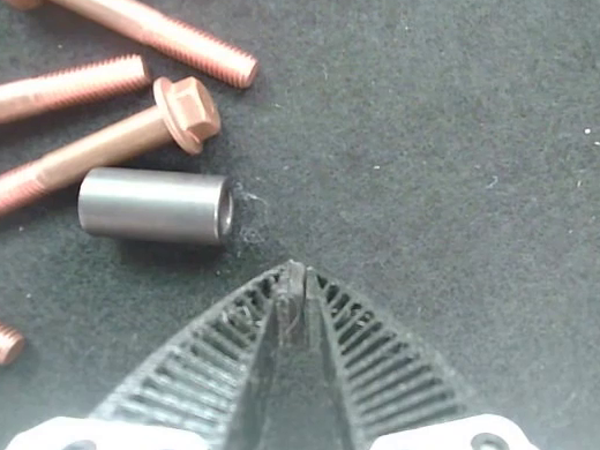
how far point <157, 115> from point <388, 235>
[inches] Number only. 2.7
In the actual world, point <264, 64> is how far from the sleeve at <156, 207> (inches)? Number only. 2.0
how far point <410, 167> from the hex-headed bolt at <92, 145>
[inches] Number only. 3.4
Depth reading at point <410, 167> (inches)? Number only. 5.6
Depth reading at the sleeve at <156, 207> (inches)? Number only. 5.2
